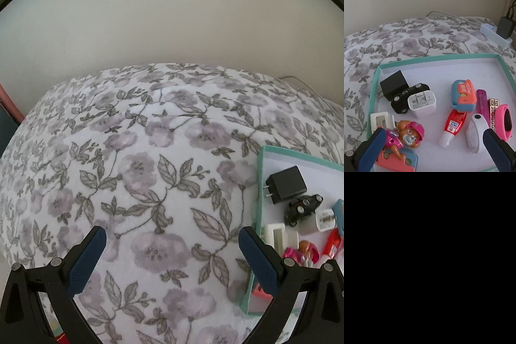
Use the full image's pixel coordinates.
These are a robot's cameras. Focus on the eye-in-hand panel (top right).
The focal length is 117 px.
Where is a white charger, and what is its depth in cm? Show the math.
Position in the image: (422, 105)
Endpoints: (409, 109), (436, 99)
Size in the image = √((436 - 409)² + (109 - 99)²) = 29 px
Real size ≈ 4.2 cm
Depth = focal length × real size / size in the image = 117 × 4.2 / 29 = 16.9 cm
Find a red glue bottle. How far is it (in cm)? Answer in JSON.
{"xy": [453, 127], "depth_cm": 17.6}
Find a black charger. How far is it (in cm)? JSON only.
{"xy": [393, 87], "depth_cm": 20.9}
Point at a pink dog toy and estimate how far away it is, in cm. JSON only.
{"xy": [407, 137], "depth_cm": 15.5}
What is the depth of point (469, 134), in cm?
17.2
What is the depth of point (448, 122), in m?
0.184
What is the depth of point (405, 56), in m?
0.291
